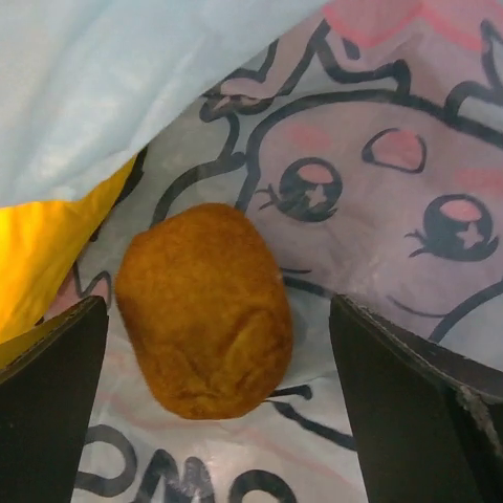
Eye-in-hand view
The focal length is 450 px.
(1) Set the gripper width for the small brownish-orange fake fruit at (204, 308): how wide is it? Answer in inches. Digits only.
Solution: 2.2
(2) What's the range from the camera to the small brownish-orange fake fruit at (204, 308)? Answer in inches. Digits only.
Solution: 5.7
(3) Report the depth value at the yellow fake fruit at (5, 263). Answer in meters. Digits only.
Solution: 0.149
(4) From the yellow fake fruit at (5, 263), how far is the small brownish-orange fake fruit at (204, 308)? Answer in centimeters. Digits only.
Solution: 6.8
